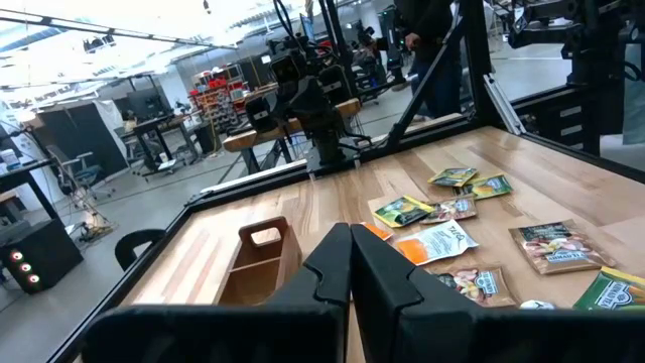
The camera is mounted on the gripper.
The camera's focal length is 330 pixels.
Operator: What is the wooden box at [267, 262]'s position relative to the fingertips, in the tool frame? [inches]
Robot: left 3.0 inches, then down 6.3 inches, then forward 9.0 inches
